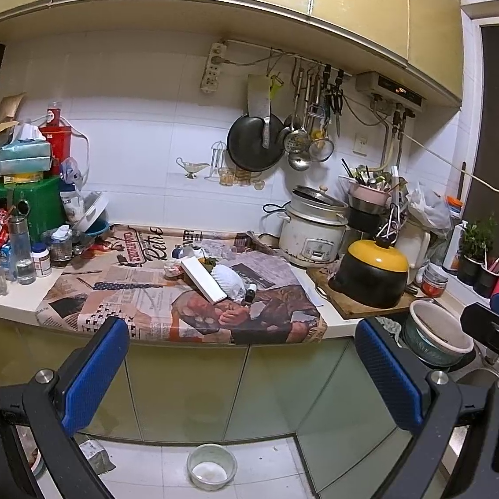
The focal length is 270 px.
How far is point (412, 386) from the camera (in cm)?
6.3
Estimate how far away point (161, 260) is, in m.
0.876
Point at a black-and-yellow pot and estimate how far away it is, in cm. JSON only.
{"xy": [371, 275], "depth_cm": 74.9}
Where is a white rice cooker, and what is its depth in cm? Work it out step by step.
Position in the image: (315, 219)
Endpoints: (312, 266), (314, 189)
Size in the image = sqrt((314 - 312)^2 + (266 - 189)^2) = 77 px
True size: about 27.9 cm
Depth = focal length * true size / size in the image = 270 * 27.9 / 77 = 97.8 cm
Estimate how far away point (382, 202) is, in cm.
100.2
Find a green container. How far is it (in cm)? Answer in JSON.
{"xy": [46, 214], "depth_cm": 71.2}
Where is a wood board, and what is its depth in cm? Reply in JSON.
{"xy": [349, 309], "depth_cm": 74.0}
